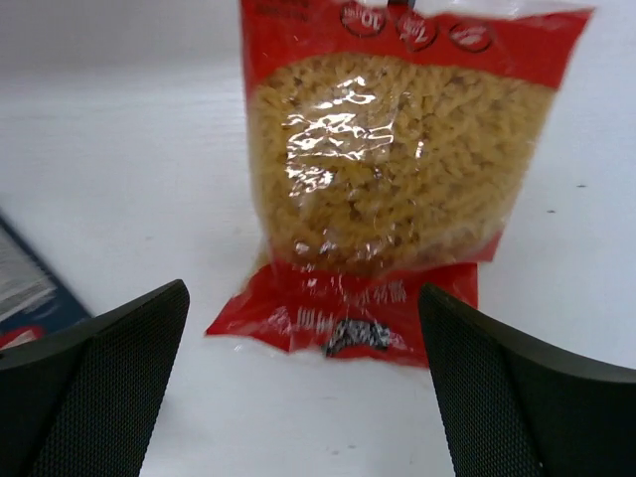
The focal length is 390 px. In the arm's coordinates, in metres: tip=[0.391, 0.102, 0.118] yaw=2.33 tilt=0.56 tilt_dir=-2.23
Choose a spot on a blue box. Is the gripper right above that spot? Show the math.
Blue box: pixel (38, 307)
Going straight down, the gripper lands at: (316, 241)
Gap right in the picture: about -0.194 m
Gap up in the picture: about -0.063 m
Picture right, in the arm's axes = (cos(yaw), sin(yaw)) = (cos(2.33), sin(2.33)) = (-0.688, 0.725)
Picture up, in the arm's axes = (-sin(yaw), cos(yaw)) = (-0.725, -0.688)
Move = gap right * picture right + gap up * picture up = -0.194 * (-0.688, 0.725) + (-0.063) * (-0.725, -0.688) = (0.179, -0.097) m
New position = tip + move = (0.391, 0.102) + (0.179, -0.097) = (0.570, 0.005) m
Distance to move = sqrt(0.179^2 + (-0.097)^2) = 0.204 m
Lined up (within 0.02 m)? 0.204 >= 0.02, so no
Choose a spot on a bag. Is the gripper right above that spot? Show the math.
Bag: pixel (396, 114)
Going straight down, the gripper lands at: (316, 241)
Gap right in the picture: about 0.036 m
Gap up in the picture: about 0.062 m
Picture right, in the arm's axes = (cos(yaw), sin(yaw)) = (cos(2.33), sin(2.33)) = (-0.688, 0.725)
Picture up, in the arm's axes = (-sin(yaw), cos(yaw)) = (-0.725, -0.688)
Move = gap right * picture right + gap up * picture up = 0.036 * (-0.688, 0.725) + 0.062 * (-0.725, -0.688) = (-0.070, -0.017) m
New position = tip + move = (0.391, 0.102) + (-0.070, -0.017) = (0.321, 0.085) m
Distance to move = sqrt((-0.070)^2 + (-0.017)^2) = 0.072 m
Lined up (within 0.02 m)? 0.072 >= 0.02, so no
